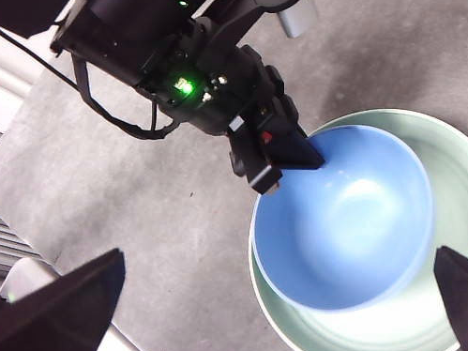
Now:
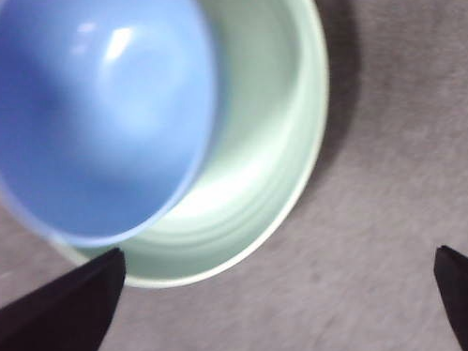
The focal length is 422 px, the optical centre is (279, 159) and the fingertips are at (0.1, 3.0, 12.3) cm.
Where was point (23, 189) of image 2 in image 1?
[267, 264]
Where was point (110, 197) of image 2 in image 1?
[319, 288]
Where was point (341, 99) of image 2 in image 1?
out of view
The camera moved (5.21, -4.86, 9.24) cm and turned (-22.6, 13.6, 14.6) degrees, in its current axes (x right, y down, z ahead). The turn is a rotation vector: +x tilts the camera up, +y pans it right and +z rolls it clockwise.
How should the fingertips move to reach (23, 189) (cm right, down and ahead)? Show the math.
Match in image 1: (267, 264)
Lens distortion: small
Without the rotation = (267, 264) rotated by (22.6, -13.6, -14.6) degrees = (171, 109)
Disparity in x = 171 − 23 = 148 px
Pixels from centre = 171 − 279 = -108 px
Depth = (focal length × move right − pixels from centre × move ahead) / disparity = (422 × 5.21 − (-108) × 9.24) / 148 = (2198.62 − (-997.92)) / 148 = 3196.54 / 148 = 21.6 cm
Right of the camera = (x − centre x) × depth / focal length = (23 − 279) × 21.6 / 422 = -13.1 cm
Down from the camera = (y − centre y) × depth / focal length = (189 − 159) × 21.6 / 422 = 1.5 cm
From the fingertips = (right, down, depth) − fingertips = (-13.1, 1.5, 21.6) − (0.1, 3.0, 12.3) = (-13.2, -1.5, 9.3) cm
Between the fingers? no
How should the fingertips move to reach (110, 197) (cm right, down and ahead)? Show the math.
Match in image 1: (319, 288)
Lens distortion: small
Without the rotation = (319, 288) rotated by (22.6, -13.6, -14.6) degrees = (228, 118)
Disparity in x = 228 − 110 = 118 px
Pixels from centre = 228 − 279 = -51 px
Depth = (focal length × move right − pixels from centre × move ahead) / disparity = (422 × 5.21 − (-51) × 9.24) / 118 = (2198.62 − (-471.24)) / 118 = 2669.86 / 118 = 22.6 cm
Right of the camera = (x − centre x) × depth / focal length = (110 − 279) × 22.6 / 422 = -9.1 cm
Down from the camera = (y − centre y) × depth / focal length = (197 − 159) × 22.6 / 422 = 2.0 cm
From the fingertips = (right, down, depth) − fingertips = (-9.1, 2.0, 22.6) − (0.1, 3.0, 12.3) = (-9.2, -1.0, 10.3) cm
Between the fingers? no
